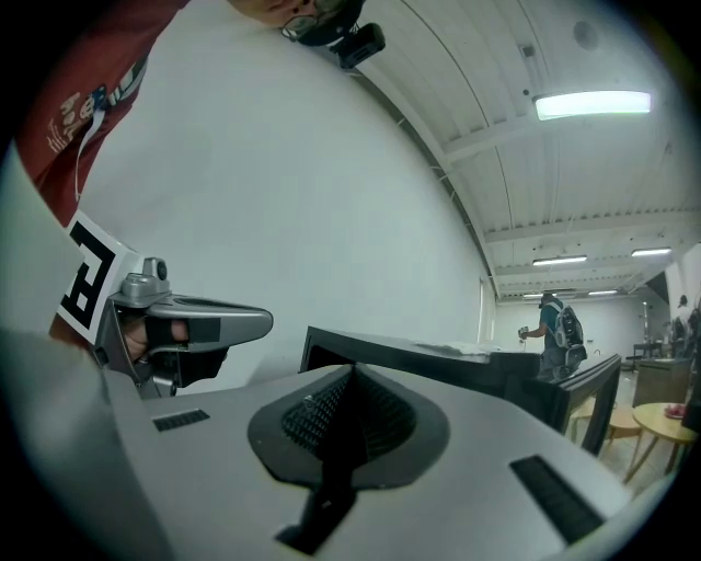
What's the 3D distance the spot at pixel (359, 240) to the spot at pixel (239, 148)? Give it in millimetres. Digits only.

681

From the camera, how far is the spot at pixel (359, 240)? Give it in millimetres. Digits only.

858

Estimate the distance between the camera and the spot at pixel (256, 264). Give it in millimetres. Digits only.

497

